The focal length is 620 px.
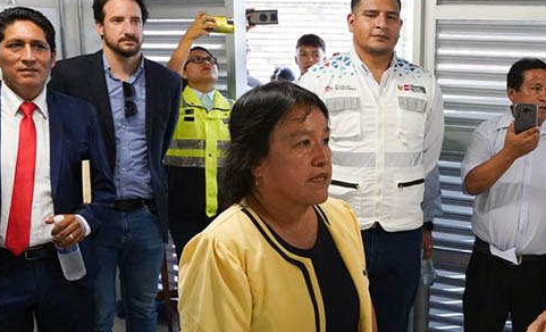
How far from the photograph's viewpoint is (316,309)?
1403 mm

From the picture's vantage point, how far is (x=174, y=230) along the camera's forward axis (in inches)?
145

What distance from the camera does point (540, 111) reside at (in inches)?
110

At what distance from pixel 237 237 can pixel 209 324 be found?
0.19 m

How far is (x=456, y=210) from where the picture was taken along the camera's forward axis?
3.38 m

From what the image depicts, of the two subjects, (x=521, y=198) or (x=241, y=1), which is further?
(x=241, y=1)

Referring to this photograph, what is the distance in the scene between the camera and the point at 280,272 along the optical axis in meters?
1.39

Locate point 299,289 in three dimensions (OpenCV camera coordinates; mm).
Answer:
(62, 273, 1397)

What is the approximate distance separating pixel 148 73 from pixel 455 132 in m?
1.59

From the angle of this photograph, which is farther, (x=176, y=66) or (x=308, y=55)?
(x=308, y=55)

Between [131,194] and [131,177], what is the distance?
81 mm

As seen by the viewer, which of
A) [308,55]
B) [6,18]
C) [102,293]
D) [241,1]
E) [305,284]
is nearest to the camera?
[305,284]

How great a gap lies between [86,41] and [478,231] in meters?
2.86

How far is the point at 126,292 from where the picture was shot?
3.39m

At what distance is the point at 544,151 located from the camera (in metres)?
2.81

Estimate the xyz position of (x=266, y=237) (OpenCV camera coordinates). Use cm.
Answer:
(-1, 16, 141)

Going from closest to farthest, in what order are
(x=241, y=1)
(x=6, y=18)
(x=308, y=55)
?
(x=6, y=18) < (x=241, y=1) < (x=308, y=55)

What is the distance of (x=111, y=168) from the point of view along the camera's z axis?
316 centimetres

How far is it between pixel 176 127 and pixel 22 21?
1.06m

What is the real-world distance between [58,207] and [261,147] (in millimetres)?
1455

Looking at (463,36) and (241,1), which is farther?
(241,1)

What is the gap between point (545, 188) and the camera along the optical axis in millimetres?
2779

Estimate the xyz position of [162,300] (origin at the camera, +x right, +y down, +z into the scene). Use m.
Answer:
(-0.66, 0.87, 4.26)
